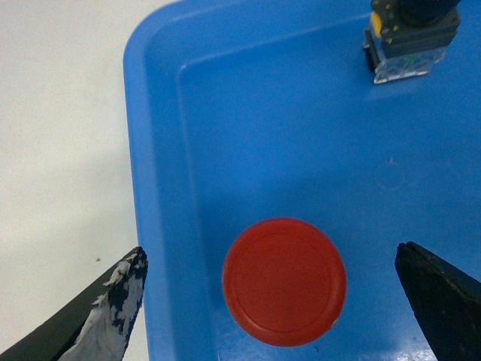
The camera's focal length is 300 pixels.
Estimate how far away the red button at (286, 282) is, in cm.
9.0
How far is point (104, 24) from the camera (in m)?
0.22
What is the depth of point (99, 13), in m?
0.22
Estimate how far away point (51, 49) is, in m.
0.22
